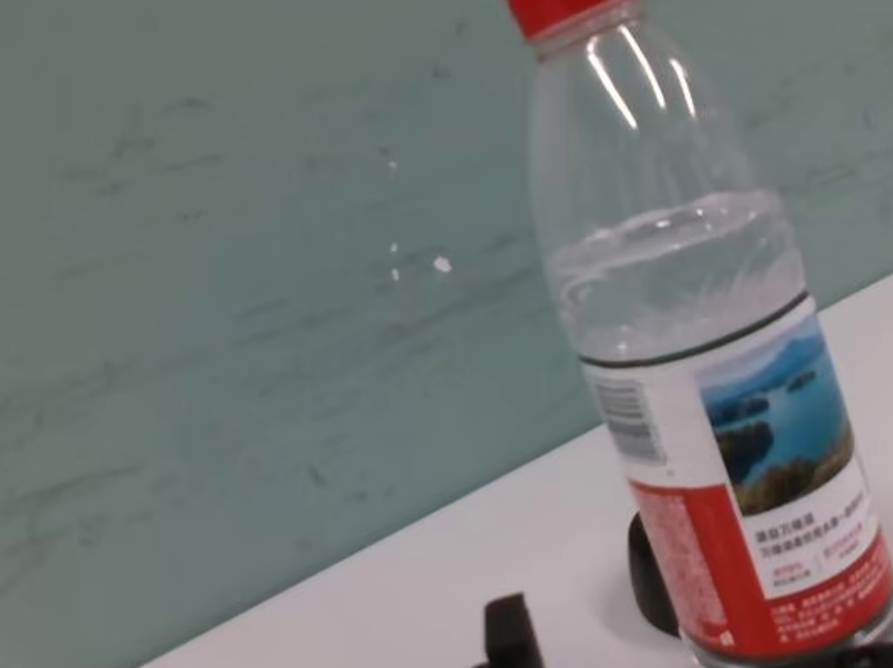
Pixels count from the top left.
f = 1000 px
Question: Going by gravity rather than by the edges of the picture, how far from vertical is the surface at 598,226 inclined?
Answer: approximately 18°

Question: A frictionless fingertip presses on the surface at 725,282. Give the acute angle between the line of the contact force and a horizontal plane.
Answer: approximately 7°

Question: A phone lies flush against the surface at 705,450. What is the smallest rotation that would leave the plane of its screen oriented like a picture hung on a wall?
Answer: approximately 1°

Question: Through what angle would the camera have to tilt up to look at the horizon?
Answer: approximately 12°

